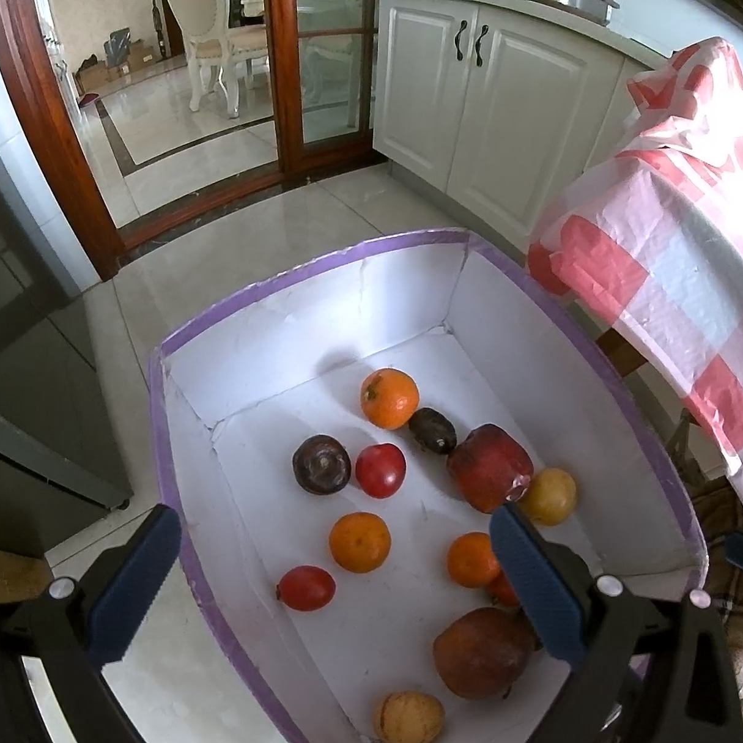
Sliding the yellow round fruit near column 551, row 496 straight sideways out of the frame, which way is the shorter trip, right or left?
right

Leaving out the nearer of the dark purple wrinkled fruit near column 321, row 463 and the brownish pomegranate near column 482, row 653 to the camera, is the brownish pomegranate near column 482, row 653 the one left?
no

If a flashlight at the yellow round fruit near column 551, row 496 were aimed straight at the round orange near column 389, row 398, which way across the photo would its beam point, left or right?
left

